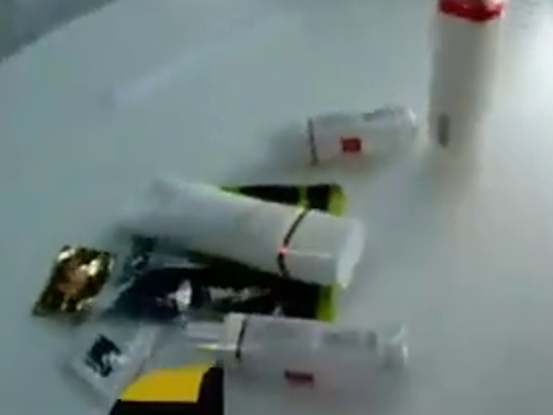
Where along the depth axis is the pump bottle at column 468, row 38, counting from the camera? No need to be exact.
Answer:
It's 225 millimeters away.
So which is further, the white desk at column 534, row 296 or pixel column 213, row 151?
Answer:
Pixel column 213, row 151 is farther.
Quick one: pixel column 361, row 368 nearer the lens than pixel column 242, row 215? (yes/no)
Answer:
yes
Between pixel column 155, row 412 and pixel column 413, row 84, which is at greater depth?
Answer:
Pixel column 413, row 84 is the more distant one.
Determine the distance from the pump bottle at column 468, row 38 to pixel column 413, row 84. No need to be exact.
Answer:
Best guess: 172 millimeters.
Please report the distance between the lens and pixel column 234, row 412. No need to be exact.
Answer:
Somewhere near 203 millimeters.
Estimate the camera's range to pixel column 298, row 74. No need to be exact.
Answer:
445 millimeters, roughly.
